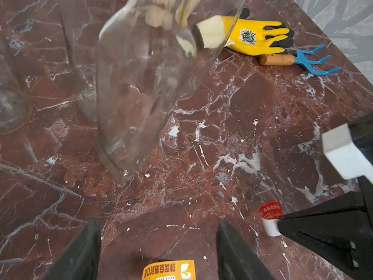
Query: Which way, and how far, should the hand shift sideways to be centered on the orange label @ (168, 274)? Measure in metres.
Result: My estimate is 0.012 m right.
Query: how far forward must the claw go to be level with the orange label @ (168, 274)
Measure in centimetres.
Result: It's 7.0 cm.
